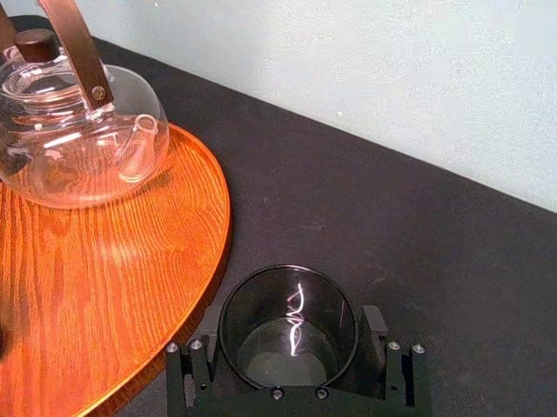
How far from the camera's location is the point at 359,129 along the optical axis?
14.42 inches

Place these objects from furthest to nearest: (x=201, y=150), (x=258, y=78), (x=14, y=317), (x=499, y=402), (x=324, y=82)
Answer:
(x=258, y=78), (x=324, y=82), (x=201, y=150), (x=14, y=317), (x=499, y=402)

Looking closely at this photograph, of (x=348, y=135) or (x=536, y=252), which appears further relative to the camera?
(x=348, y=135)

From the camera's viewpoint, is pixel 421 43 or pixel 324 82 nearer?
pixel 421 43

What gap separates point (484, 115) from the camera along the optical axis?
0.922 feet

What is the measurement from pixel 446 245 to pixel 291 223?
0.120 metres

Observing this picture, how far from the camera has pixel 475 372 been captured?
197 mm

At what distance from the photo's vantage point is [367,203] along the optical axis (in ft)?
0.960

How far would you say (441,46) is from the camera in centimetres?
27.2

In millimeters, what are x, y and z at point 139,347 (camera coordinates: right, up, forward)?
(-85, -80, 205)

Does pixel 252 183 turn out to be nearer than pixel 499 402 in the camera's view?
No

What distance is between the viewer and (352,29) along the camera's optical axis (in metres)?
0.309

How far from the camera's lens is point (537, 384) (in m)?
0.192

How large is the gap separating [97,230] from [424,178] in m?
0.285

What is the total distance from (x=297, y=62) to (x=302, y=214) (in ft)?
0.594

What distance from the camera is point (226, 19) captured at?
1.284 feet

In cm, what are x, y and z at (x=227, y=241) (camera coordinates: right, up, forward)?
(-3.9, -2.1, 25.1)

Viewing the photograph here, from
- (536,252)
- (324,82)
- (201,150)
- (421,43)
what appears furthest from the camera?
(324,82)

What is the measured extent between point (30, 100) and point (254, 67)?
9.47 inches

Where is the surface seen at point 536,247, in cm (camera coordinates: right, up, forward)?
(19.5, -2.5, 25.9)

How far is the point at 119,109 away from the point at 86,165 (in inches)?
1.91

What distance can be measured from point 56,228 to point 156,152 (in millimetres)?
102

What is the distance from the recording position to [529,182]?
0.949 ft
